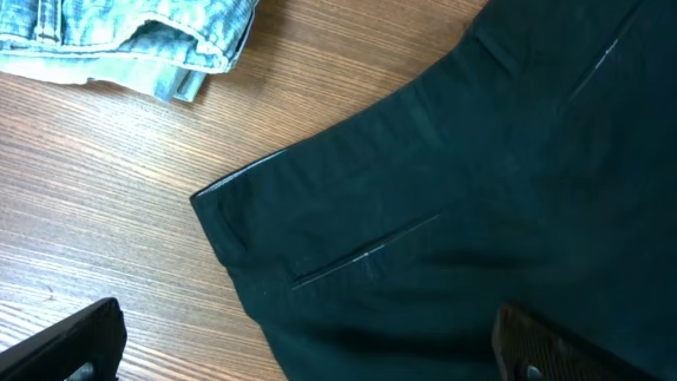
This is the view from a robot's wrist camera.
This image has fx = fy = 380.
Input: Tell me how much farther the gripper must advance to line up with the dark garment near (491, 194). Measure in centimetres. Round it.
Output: 19 centimetres.
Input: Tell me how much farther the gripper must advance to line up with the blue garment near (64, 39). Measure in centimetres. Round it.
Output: 17 centimetres.
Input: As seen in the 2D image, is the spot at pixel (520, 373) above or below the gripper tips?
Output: Below.
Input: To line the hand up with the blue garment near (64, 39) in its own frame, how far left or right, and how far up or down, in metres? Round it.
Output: Left: 0.15 metres, up: 0.05 metres.
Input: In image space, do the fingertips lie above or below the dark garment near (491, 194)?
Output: Below.
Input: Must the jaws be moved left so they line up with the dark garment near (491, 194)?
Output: No.
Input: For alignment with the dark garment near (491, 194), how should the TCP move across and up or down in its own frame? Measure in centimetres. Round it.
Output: Right: 14 centimetres, down: 7 centimetres.
